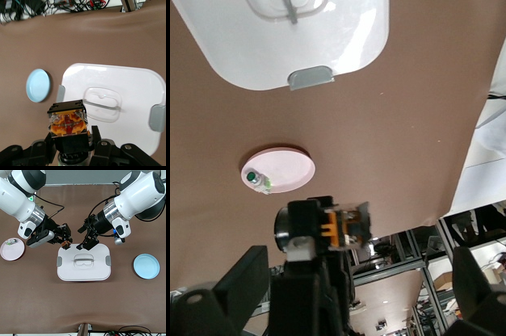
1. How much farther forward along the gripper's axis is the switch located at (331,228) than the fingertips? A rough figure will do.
Roughly 5 inches
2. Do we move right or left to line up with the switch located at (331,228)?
Left
